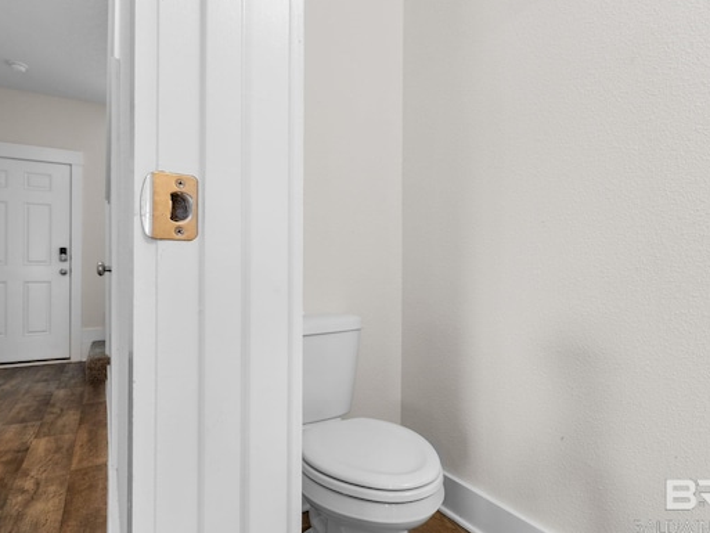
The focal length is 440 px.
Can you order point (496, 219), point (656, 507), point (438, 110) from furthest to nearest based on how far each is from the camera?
1. point (438, 110)
2. point (496, 219)
3. point (656, 507)

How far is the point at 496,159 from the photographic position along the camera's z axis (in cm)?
139

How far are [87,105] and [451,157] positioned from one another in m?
4.23

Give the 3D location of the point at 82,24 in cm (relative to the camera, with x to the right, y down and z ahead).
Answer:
(-180, -160, 300)

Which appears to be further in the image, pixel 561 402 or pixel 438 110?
pixel 438 110

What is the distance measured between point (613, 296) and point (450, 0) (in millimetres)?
1164

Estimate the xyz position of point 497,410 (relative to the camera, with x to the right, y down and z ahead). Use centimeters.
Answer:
(44, 45, 136)

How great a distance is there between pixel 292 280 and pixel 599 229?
91 cm

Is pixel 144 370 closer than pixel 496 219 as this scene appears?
Yes

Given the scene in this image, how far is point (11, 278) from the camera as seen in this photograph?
404 centimetres

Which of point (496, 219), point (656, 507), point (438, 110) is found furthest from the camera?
point (438, 110)

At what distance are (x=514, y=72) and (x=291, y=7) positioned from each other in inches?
40.9

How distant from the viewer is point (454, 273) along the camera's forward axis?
1.53m

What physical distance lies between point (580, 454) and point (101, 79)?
442 centimetres

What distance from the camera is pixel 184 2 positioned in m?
0.44

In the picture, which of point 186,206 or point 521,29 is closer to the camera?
point 186,206

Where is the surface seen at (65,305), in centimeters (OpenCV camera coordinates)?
(-275, 37, 425)

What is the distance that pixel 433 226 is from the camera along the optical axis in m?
1.63

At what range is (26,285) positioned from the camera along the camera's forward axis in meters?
4.10

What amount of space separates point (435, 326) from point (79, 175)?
13.5 ft

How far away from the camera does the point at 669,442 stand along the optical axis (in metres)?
0.95

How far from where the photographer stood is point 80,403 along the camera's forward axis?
9.59 ft

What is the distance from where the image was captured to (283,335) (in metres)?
0.50
